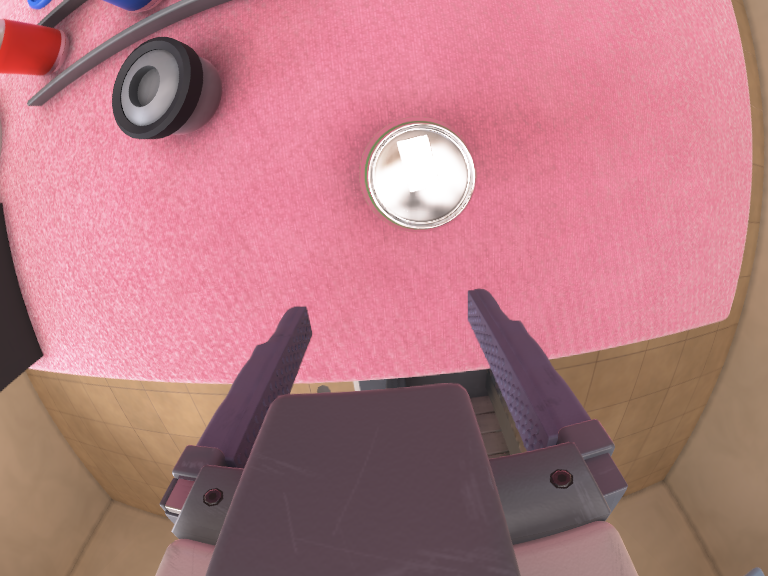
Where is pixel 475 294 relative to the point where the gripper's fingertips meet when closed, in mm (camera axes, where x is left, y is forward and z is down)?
(-42, -12, -10)

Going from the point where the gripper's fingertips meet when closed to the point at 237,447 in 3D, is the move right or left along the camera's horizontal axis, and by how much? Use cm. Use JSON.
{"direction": "left", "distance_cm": 4.2}

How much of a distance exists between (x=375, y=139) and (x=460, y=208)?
5.1 cm

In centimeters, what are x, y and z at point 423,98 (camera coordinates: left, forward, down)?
(-3.1, 23.0, -14.8)

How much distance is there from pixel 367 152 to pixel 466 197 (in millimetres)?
51

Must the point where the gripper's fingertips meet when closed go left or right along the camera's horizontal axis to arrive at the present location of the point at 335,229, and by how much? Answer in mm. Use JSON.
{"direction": "left", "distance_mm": 42}

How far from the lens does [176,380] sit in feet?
1.11

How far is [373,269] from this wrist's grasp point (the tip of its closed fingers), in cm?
11.9

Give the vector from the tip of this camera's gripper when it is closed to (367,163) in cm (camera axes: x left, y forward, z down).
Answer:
(1.0, -2.3, -7.0)

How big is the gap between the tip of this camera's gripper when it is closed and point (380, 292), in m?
0.12

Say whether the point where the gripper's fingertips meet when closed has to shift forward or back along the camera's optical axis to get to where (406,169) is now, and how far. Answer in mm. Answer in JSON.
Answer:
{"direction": "back", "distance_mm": 27}

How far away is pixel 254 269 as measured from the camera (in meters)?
0.28

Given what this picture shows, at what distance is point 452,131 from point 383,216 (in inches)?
2.07

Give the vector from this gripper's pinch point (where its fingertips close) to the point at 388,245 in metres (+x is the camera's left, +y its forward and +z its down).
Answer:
(-0.002, 0.107, -0.048)

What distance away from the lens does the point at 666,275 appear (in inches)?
10.99

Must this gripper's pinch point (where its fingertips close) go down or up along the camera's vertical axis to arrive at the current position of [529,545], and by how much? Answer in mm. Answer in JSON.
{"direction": "down", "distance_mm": 28}

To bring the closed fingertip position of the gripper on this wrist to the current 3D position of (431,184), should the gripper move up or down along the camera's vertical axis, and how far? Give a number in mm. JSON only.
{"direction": "up", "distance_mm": 59}

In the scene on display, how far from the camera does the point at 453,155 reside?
139mm

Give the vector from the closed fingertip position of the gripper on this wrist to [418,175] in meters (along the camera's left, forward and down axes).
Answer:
(-0.013, -0.026, -0.063)

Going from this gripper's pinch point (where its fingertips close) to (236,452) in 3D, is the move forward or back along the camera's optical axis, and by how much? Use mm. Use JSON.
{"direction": "back", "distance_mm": 91}
